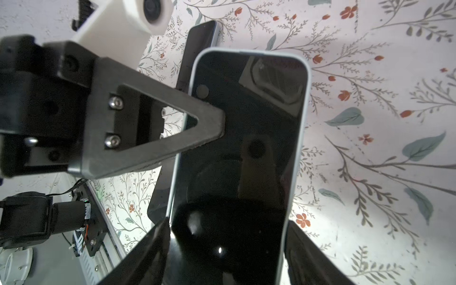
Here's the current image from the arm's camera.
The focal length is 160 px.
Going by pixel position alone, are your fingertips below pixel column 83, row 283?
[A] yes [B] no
B
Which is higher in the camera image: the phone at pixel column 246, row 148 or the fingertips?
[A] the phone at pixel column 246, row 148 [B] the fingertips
A
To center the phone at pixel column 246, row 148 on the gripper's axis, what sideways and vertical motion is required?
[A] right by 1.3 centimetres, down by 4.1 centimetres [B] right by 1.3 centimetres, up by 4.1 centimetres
B
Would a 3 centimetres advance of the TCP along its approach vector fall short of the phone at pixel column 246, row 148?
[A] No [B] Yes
A
